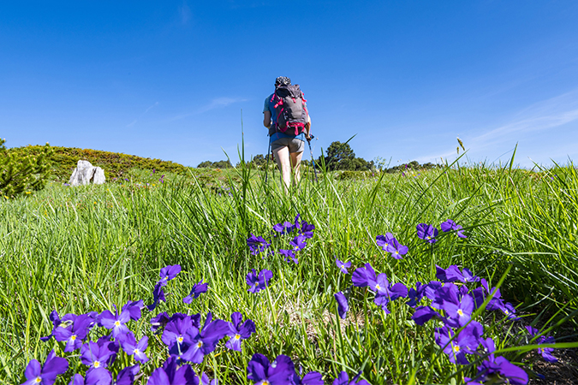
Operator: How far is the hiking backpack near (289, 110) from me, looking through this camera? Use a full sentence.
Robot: The distance between the camera and the hiking backpack near (289, 110) comes out to 4.92 m.
